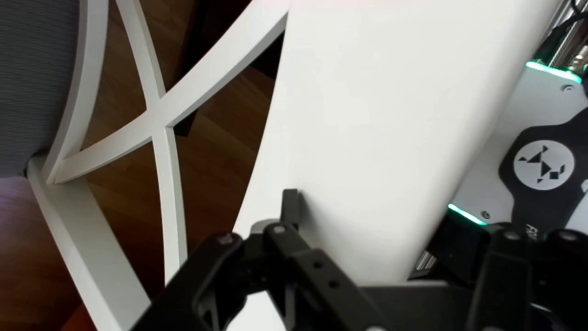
the top rail at [367, 138] depth (from camera)	5.6in
estimated depth of point [542, 206]	9.9in
point [33, 30] z distance from camera	14.2in
closest to lens, point [56, 15] or point [162, 35]	point [56, 15]
depth of point [86, 311]	30.9in
